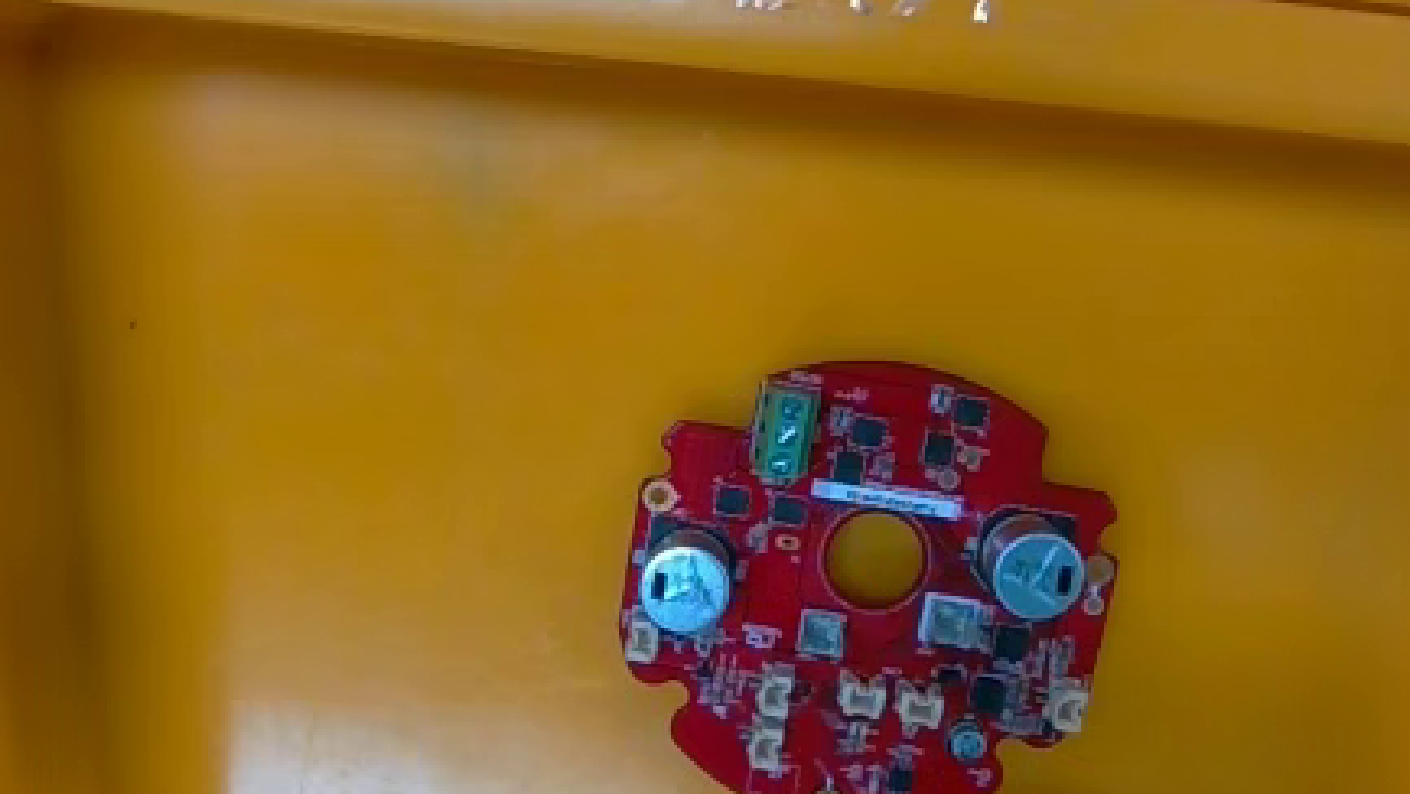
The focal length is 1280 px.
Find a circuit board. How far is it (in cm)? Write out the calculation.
Pixel: (731, 574)
Opposite edges: (629, 555), (1101, 631)
Size in pixels = sqrt((1101 - 629)**2 + (631 - 555)**2) = 478 px
True size ~ 9.2 cm
Depth = focal length * true size / size in pixels = 1280 * 9.2 / 478 = 24.6 cm
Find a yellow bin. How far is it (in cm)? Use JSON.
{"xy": [421, 4], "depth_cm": 16.0}
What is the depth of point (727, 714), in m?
0.250
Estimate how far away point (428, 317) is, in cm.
23.9
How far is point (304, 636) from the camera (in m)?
0.262
